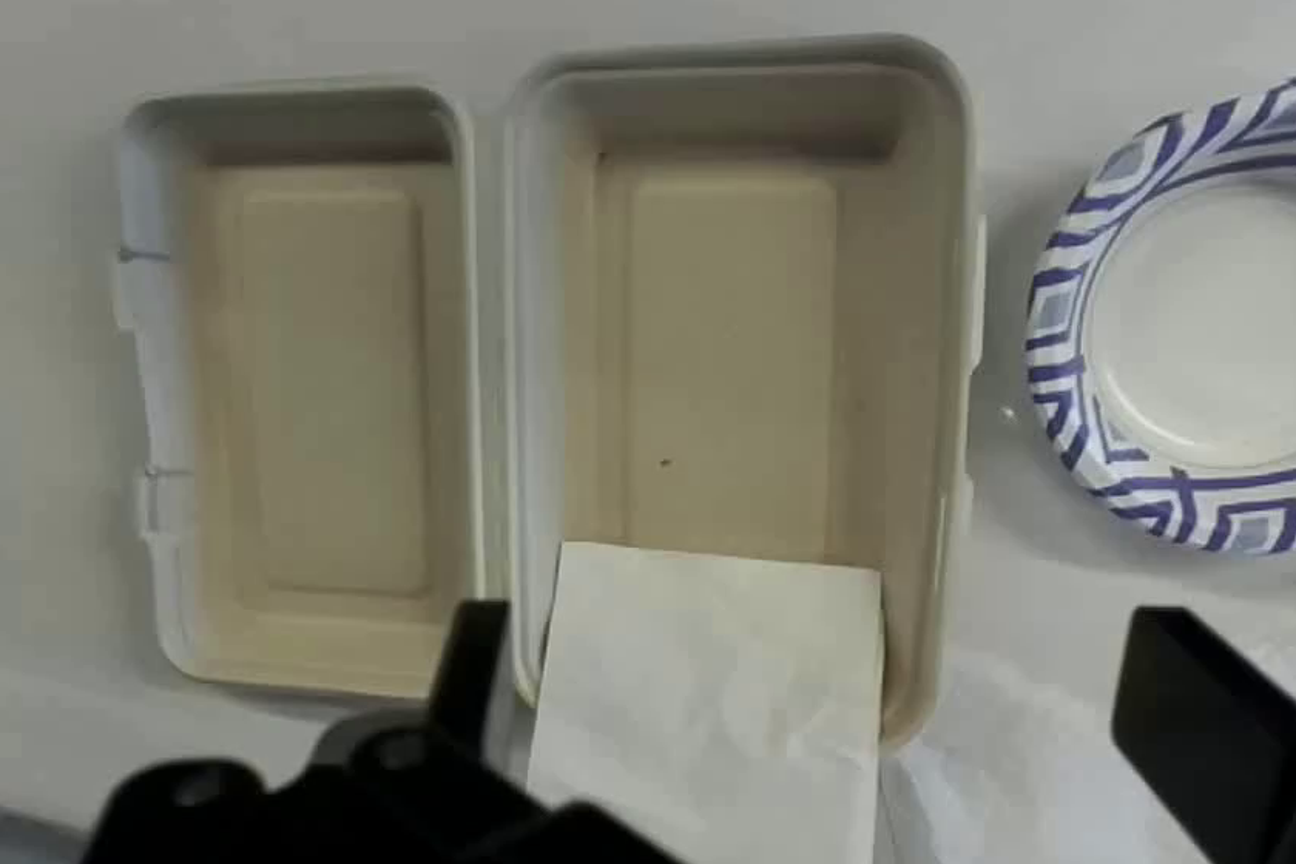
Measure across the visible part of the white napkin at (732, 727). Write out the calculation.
Actual size ~ 12.5 cm
Edges: (537, 709), (876, 741)
Size in pixels = sqrt((876 - 537)**2 + (741 - 709)**2) = 341 px
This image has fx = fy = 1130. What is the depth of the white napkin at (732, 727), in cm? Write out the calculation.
Depth = focal length * actual size / size in pixels = 1130 * 12.5 / 341 = 41.4 cm
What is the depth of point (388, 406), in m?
0.46
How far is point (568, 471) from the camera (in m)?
0.43
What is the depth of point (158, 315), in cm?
44.5
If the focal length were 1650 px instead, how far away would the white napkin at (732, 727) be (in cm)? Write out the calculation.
Depth = focal length * actual size / size in pixels = 1650 * 12.5 / 341 = 60.5 cm
